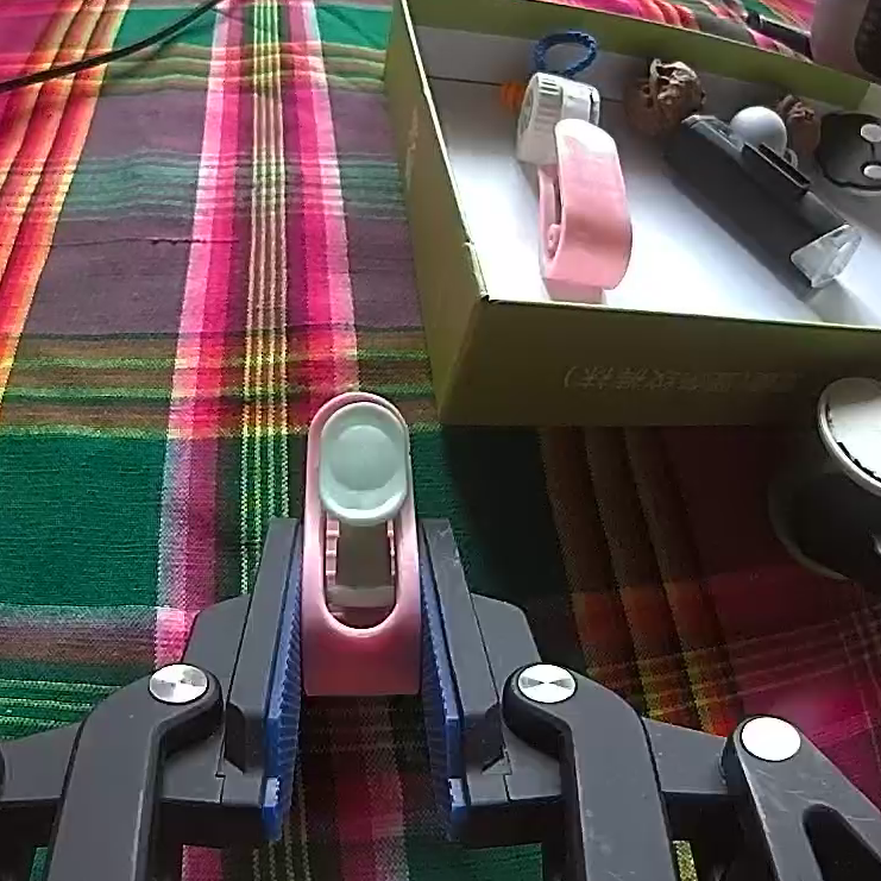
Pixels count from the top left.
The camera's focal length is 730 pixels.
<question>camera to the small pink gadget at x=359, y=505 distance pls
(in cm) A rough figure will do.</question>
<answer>11 centimeters.</answer>
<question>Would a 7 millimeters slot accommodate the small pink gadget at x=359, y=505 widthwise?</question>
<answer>No.</answer>
